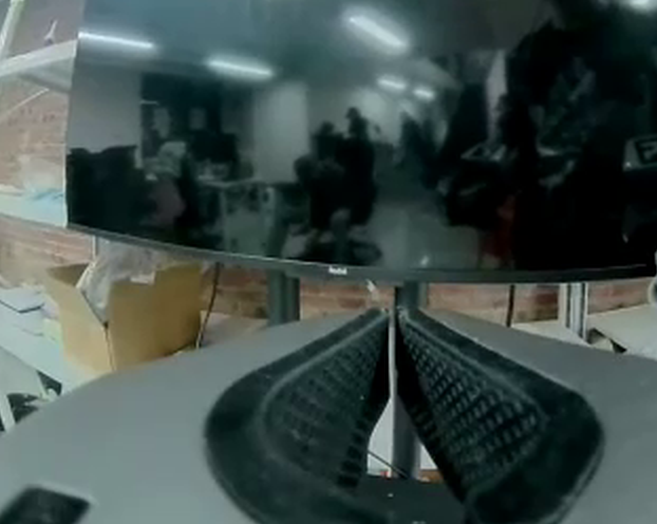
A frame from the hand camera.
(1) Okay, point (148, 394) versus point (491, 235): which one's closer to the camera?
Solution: Point (148, 394).
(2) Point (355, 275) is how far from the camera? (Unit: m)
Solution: 0.377 m.
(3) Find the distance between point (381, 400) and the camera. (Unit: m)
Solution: 0.122 m.
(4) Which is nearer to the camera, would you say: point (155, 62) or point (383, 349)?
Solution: Point (383, 349).
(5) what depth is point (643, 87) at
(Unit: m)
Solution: 0.184 m.
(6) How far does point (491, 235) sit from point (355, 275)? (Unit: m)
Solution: 0.157 m.
